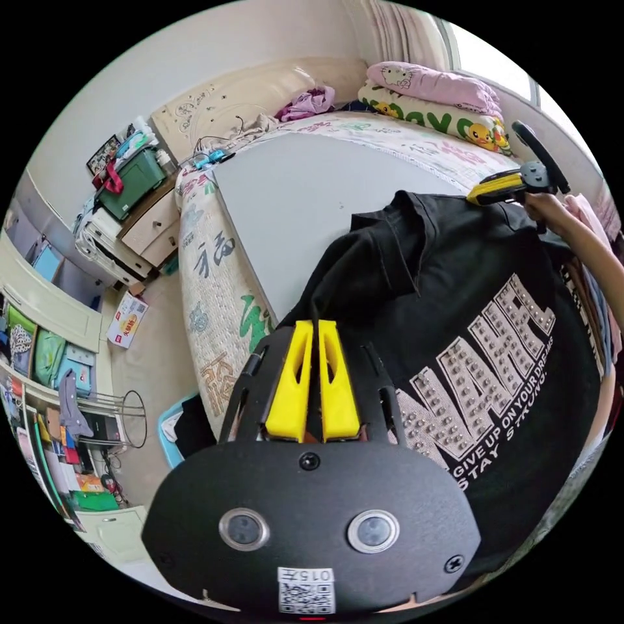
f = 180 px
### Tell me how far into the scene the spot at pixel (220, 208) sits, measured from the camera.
18.4 inches

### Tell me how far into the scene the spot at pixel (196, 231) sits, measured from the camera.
18.1 inches

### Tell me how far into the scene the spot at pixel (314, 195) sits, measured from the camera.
14.2 inches

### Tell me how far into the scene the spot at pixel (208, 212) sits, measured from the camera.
18.9 inches

